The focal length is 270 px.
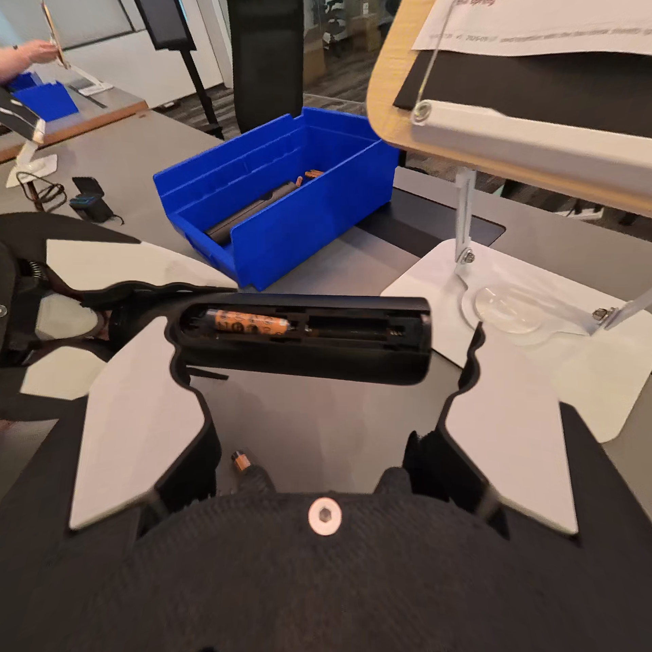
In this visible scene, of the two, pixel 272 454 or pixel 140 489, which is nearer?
pixel 140 489

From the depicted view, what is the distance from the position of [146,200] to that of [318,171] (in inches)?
20.39

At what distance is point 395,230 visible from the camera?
0.396 m

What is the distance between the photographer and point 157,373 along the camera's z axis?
8.5cm

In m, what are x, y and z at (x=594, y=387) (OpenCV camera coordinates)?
(0.223, 0.051, 0.228)

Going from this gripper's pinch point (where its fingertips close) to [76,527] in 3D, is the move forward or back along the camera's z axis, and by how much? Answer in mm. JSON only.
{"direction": "back", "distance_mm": 93}

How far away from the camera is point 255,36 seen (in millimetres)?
1015

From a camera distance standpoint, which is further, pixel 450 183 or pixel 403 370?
pixel 450 183

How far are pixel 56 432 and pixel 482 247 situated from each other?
0.401 m

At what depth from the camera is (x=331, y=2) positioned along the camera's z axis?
4.208 meters

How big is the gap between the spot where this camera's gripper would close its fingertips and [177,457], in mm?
97

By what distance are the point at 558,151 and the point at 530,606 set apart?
18.0cm

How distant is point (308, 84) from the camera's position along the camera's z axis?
370.8cm

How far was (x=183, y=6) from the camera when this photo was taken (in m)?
3.500

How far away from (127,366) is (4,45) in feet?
17.041

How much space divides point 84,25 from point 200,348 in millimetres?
5282

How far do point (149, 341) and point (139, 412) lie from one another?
0.034 m

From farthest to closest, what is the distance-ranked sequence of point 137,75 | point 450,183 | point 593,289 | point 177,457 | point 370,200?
point 137,75 → point 450,183 → point 370,200 → point 593,289 → point 177,457

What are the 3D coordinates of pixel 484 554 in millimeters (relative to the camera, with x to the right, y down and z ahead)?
(26, 38, 45)

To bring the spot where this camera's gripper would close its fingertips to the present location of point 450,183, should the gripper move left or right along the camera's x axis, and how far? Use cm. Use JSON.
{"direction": "right", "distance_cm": 20.5}

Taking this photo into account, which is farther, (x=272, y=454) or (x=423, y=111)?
(x=272, y=454)

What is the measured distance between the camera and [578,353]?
9.71 inches

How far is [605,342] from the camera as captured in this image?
249 millimetres

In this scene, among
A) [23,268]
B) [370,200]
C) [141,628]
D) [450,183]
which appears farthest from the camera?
[450,183]

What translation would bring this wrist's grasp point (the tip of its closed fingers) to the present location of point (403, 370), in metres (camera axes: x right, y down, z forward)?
(0.031, 0.026, -0.036)

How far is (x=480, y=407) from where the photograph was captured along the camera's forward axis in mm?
76

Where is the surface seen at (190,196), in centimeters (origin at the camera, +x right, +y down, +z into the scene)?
(-20.3, -19.5, 41.1)
